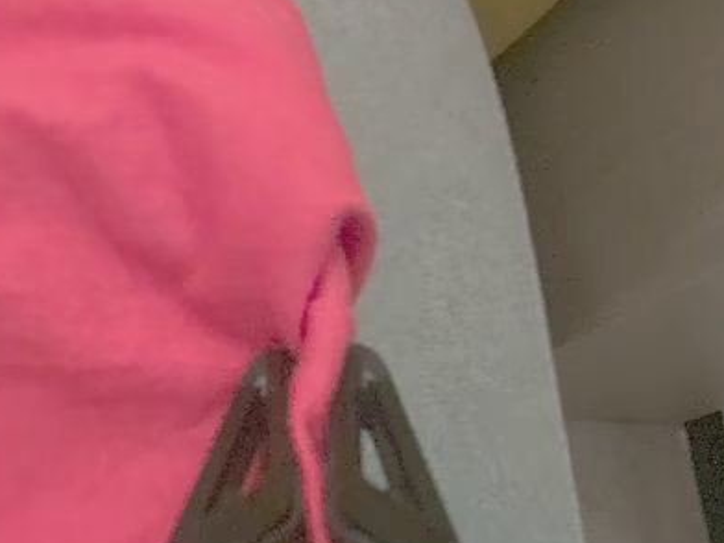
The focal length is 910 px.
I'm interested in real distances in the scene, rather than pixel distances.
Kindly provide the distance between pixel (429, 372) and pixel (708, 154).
Approx. 297 mm.
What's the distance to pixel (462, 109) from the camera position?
Approx. 298 mm.
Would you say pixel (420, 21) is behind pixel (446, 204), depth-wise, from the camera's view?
Yep.
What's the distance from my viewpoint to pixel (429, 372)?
Approx. 229 mm.
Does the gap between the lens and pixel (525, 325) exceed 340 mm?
Nope.
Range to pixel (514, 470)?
Approx. 233 mm.
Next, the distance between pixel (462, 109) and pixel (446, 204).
Approx. 45 mm.
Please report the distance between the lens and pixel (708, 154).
Approx. 467 mm.
